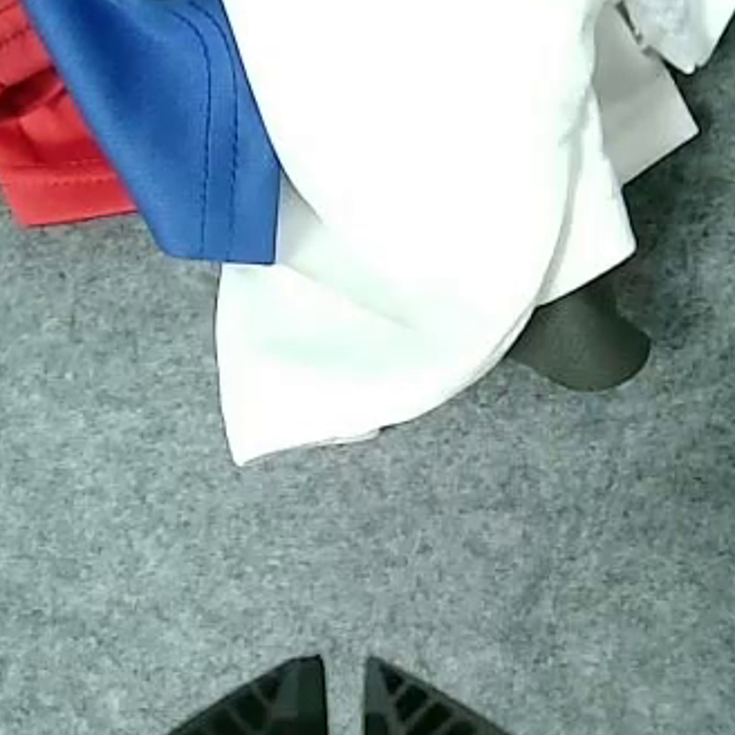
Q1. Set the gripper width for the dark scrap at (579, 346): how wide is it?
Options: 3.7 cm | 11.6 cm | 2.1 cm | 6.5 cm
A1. 2.1 cm

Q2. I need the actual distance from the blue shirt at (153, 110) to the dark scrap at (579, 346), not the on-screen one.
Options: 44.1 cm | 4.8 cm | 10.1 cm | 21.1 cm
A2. 10.1 cm

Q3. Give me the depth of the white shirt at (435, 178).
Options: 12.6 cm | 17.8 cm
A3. 17.8 cm

